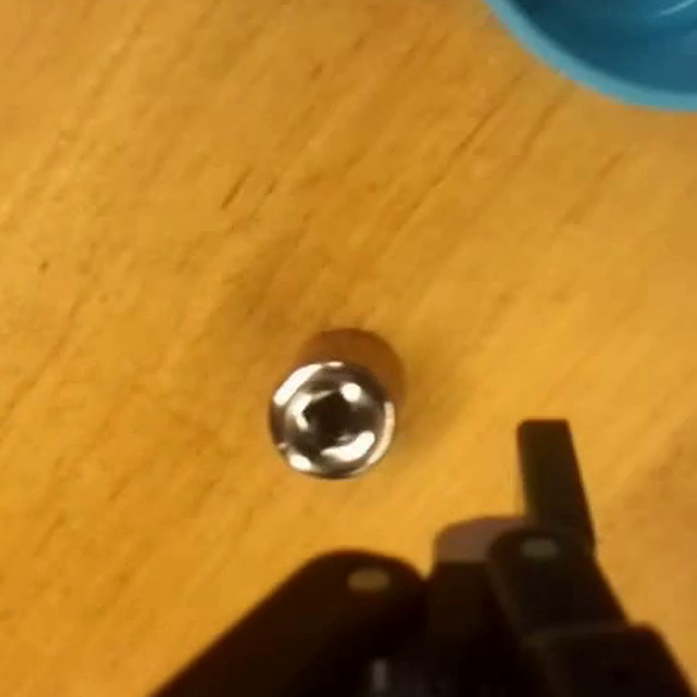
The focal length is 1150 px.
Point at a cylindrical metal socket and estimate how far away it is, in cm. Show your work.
Pixel: (336, 402)
Edges: (319, 477), (350, 331)
Span in pixels = √((350 - 319)² + (477 - 331)²) = 149 px
Real span ≈ 3.3 cm
Depth = focal length · real span / span in pixels = 1150 · 3.3 / 149 = 25.5 cm
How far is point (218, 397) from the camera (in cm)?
27.0
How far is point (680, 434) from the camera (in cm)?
26.9
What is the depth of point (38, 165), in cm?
25.6
